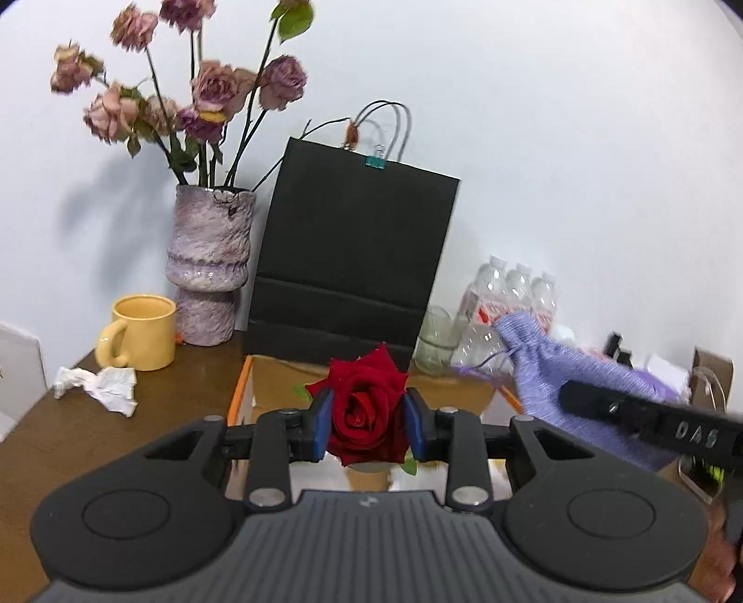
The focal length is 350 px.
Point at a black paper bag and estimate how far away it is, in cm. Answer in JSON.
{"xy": [353, 260], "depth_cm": 48.6}
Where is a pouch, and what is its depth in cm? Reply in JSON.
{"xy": [571, 371], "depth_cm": 16.8}
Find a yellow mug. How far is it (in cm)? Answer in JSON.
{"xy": [142, 332], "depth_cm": 37.1}
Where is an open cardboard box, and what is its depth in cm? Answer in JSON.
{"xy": [279, 371], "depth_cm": 38.2}
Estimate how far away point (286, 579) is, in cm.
3.8
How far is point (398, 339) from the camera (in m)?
0.53
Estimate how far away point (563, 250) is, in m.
0.64
